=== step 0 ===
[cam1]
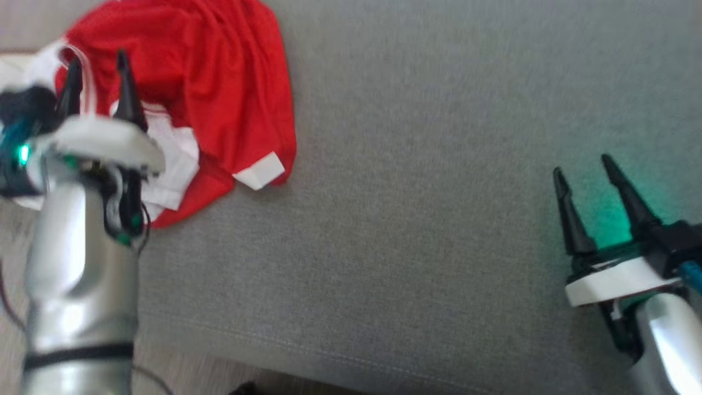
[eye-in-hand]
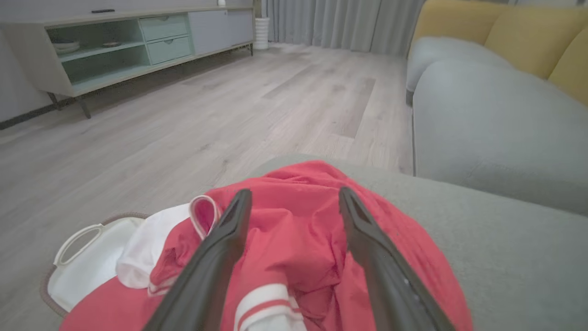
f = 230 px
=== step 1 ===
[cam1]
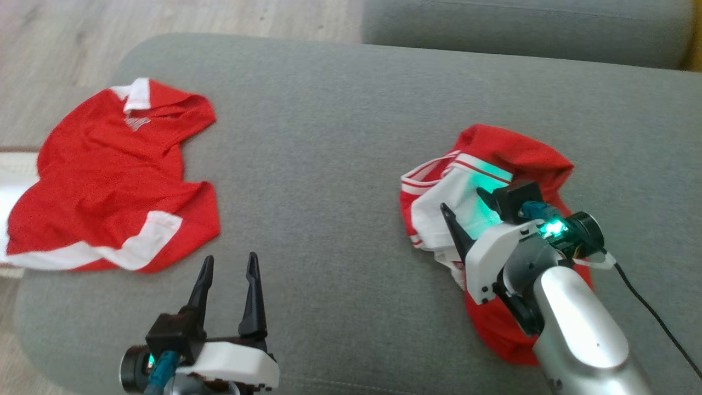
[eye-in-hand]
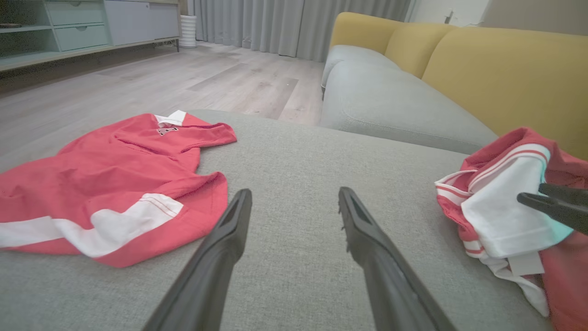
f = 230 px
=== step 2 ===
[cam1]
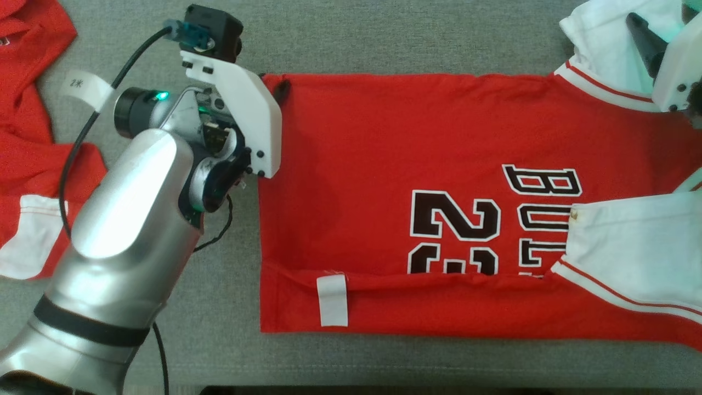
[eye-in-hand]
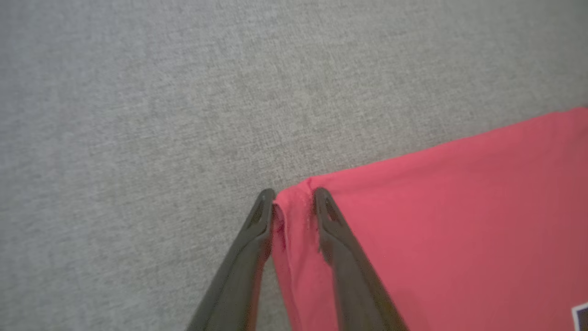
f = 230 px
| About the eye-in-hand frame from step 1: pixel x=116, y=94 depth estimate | 1.391 m |
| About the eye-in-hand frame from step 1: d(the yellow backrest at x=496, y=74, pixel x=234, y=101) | 1.417 m |
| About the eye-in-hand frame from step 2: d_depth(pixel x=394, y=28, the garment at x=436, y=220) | 0.020 m |
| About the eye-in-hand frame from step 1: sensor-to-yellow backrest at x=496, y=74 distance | 0.845 m |
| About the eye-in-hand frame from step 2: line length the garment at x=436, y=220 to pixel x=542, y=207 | 0.065 m |
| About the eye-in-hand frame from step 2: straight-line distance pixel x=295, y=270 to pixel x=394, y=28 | 0.135 m |
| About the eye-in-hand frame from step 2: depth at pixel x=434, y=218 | 0.101 m |
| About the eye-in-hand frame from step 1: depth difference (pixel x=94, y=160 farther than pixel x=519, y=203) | 0.065 m |
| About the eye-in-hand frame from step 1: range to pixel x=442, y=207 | 0.243 m |
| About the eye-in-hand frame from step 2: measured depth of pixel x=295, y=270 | 0.090 m |
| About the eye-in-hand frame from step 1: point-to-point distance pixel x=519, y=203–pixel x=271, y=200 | 0.247 m |
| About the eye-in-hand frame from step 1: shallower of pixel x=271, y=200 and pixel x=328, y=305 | Pixel x=328, y=305 |
